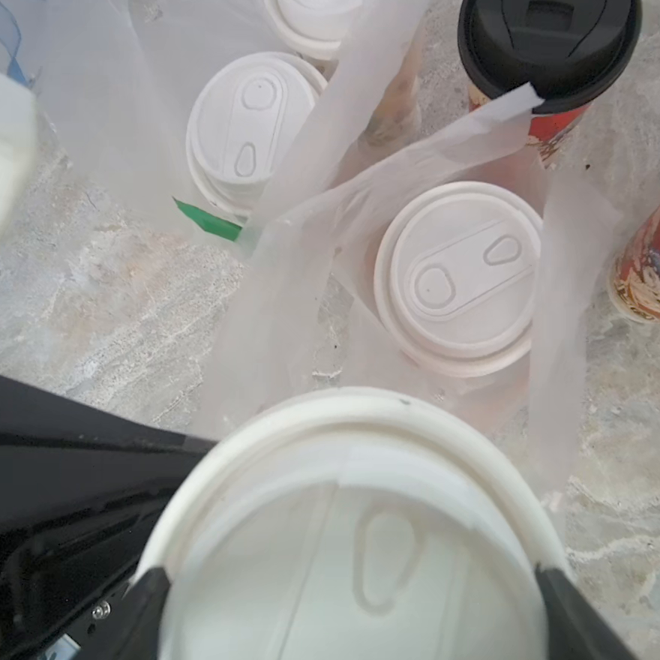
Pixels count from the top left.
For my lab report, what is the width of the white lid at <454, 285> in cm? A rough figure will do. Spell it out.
eight centimetres
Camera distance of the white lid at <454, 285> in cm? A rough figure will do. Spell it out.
twenty-five centimetres
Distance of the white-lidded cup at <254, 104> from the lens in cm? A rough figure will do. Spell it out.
twenty-seven centimetres
